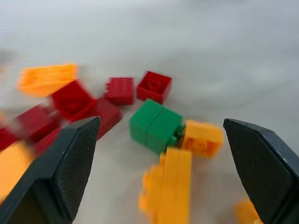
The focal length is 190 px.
(1) What's the physical length of the green block at (x=155, y=124)? A rough figure will do.
Solution: It's 4 cm long.
(2) Report the depth value at the green block at (x=155, y=124). A rough figure will do.
Solution: Close to 16 cm.
(3) Would a 5.8 cm slot accommodate the green block at (x=155, y=124) widthwise? True or false?
Solution: True
